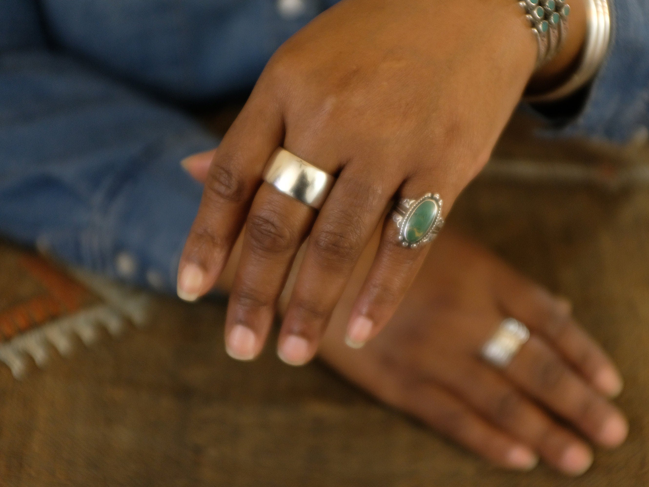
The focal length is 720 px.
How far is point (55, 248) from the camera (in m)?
0.297
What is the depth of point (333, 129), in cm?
21.6
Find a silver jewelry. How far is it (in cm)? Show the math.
Pixel: (298, 178)
Edge pixels: (269, 161), (327, 195)
Apparent size = sqrt((327 - 269)^2 + (195 - 161)^2) = 67 px
Physical size ≈ 2.0 cm
Distance = focal length * physical size / apparent size = 720 * 2.0 / 67 = 21.5 cm
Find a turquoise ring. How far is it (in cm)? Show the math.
Pixel: (418, 219)
Edge pixels: (401, 244), (436, 193)
Apparent size = sqrt((436 - 401)^2 + (244 - 193)^2) = 62 px
Physical size ≈ 1.9 cm
Distance = focal length * physical size / apparent size = 720 * 1.9 / 62 = 22.1 cm
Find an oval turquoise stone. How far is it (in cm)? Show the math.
Pixel: (420, 221)
Edge pixels: (407, 242), (433, 200)
Apparent size = sqrt((433 - 407)^2 + (242 - 200)^2) = 49 px
Physical size ≈ 1.5 cm
Distance = focal length * physical size / apparent size = 720 * 1.5 / 49 = 22.0 cm
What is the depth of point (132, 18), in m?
0.327
